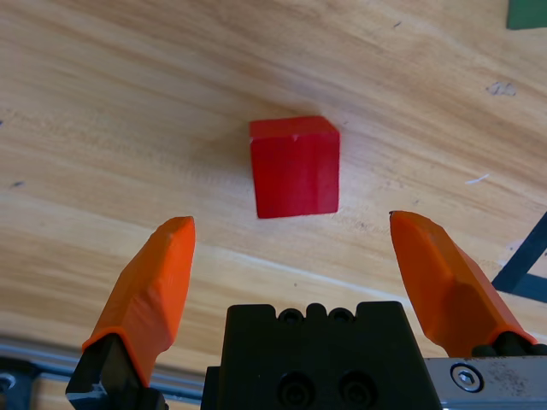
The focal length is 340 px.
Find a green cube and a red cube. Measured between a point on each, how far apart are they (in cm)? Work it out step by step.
Green cube: at (526, 13), depth ≈ 16.7 cm
Red cube: at (295, 151), depth ≈ 14.8 cm
Gap in the image plane ≈ 13.8 cm
Depth gap = 16.7 - 14.8 = 1.9 cm
Total distance = √(gap in the image plane² + depth gap²) = √(13.8² + 1.9²) = 13.9 cm
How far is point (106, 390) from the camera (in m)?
0.070
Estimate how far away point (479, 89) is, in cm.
18.3
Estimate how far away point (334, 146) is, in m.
0.148
